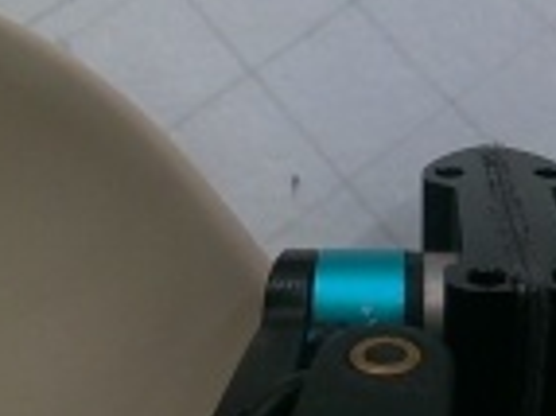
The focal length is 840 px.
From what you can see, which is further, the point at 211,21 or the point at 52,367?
the point at 211,21

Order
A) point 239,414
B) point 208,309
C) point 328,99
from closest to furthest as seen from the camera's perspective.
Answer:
1. point 239,414
2. point 208,309
3. point 328,99

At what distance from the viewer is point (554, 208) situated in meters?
0.08

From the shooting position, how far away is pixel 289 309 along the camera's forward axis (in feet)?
0.26

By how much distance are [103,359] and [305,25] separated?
0.192 ft

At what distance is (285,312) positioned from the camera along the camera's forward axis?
0.08 m

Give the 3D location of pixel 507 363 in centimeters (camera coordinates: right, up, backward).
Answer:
(2.0, -1.4, -7.2)

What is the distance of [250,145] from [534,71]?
1.67 inches

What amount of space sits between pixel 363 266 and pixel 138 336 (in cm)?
3.0

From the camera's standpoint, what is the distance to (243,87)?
0.411 ft

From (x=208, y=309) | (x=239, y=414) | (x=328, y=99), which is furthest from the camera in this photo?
(x=328, y=99)

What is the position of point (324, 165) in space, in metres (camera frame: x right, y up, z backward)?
(0.007, 0.006, -0.118)

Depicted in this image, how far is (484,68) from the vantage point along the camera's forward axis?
120 millimetres

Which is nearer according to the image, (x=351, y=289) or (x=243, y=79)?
(x=351, y=289)

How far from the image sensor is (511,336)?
0.07m

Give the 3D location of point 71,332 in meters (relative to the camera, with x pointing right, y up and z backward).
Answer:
(-0.023, -0.014, -0.100)

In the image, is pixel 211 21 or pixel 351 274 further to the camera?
pixel 211 21

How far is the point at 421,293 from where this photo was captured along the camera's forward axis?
78 mm

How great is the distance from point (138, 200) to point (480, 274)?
0.154 feet

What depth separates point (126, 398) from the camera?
0.317ft

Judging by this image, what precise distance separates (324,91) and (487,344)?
0.06 metres

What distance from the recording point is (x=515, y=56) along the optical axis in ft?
0.39
